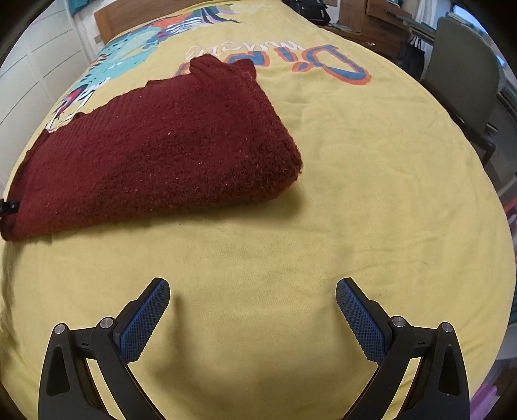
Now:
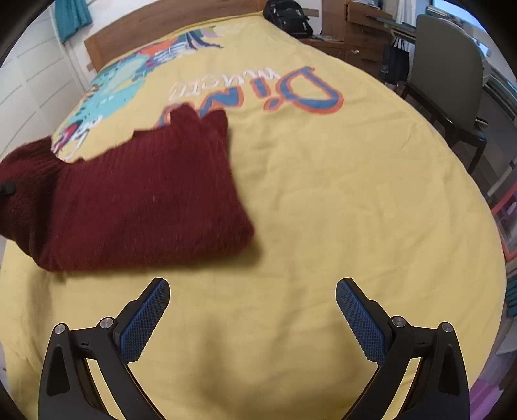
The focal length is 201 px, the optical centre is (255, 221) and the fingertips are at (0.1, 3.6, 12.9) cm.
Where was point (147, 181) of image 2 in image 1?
[161, 119]
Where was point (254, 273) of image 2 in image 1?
[294, 226]
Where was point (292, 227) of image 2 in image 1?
[336, 178]
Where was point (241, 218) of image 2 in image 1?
[290, 144]
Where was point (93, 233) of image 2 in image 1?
[88, 181]
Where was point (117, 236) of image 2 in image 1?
[117, 177]
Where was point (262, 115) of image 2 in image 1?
[292, 74]
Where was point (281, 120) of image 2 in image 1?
[312, 81]
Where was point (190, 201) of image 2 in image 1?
[216, 136]
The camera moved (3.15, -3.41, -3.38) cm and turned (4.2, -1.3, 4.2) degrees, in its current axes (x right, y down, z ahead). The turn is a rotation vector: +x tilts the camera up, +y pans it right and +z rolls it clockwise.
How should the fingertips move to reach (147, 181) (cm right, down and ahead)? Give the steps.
In image 1: (161, 119)
Lens distortion: too large to triangulate
Estimated depth ~ 21.6 cm
Right of the camera ~ -13.2 cm
Down from the camera ~ -4.9 cm
From the fingertips = (right, down, depth) - fingertips = (-13.2, -4.9, 21.6) - (0.1, 3.6, 12.9) = (-13.3, -8.5, 8.7) cm
Would closing now pinch that exact spot? no
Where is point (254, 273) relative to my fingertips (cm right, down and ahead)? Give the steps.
In image 1: (294, 226)
Lens distortion: small
Without the rotation = (294, 226) rotated by (-4.2, 1.3, -4.2) degrees = (300, 238)
Parallax in x = 300 - 254 = 46 px
Pixels from centre = 300 - 255 = 45 px
Depth = (focal length * move right - pixels from centre * move ahead) / parallax = (201 * 3.15 - 45 * (-3.38)) / 46 = (633.15 - (-152.1)) / 46 = 785.25 / 46 = 17.1 cm
Right of the camera ~ 0.0 cm
Down from the camera ~ 4.6 cm
From the fingertips = (right, down, depth) - fingertips = (0.0, 4.6, 17.1) - (0.1, 3.6, 12.9) = (-0.1, 1.0, 4.2) cm
Would closing now pinch that exact spot? no
